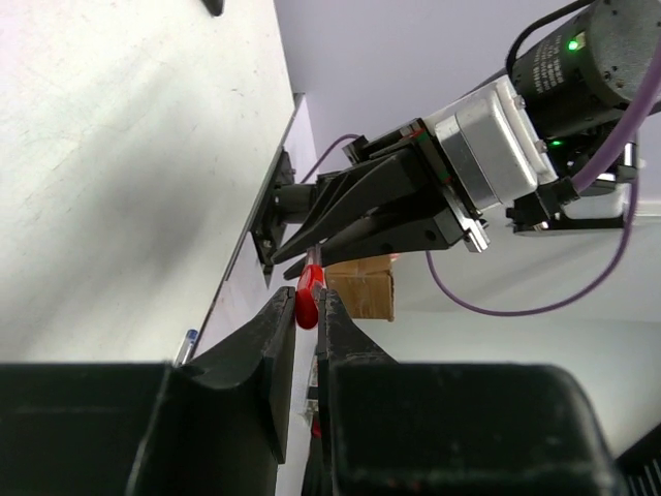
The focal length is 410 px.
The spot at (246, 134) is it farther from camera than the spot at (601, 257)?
No

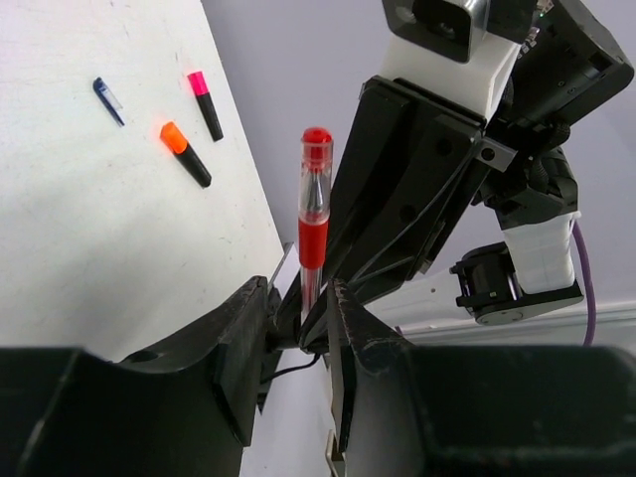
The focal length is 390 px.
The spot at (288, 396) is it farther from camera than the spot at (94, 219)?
Yes

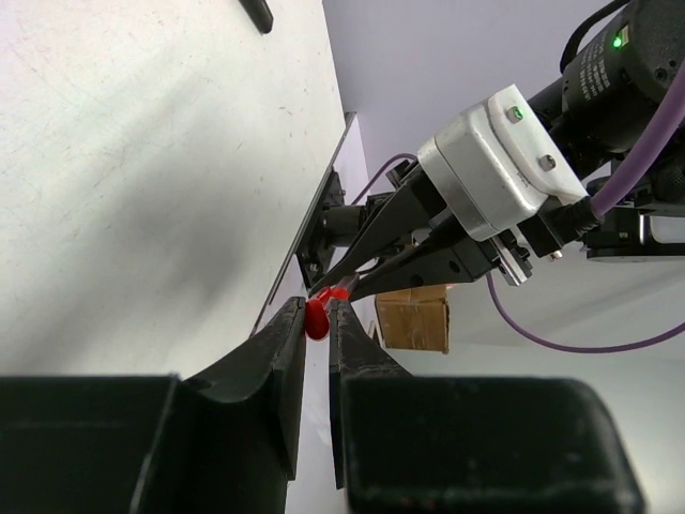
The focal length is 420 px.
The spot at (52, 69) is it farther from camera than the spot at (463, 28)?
No

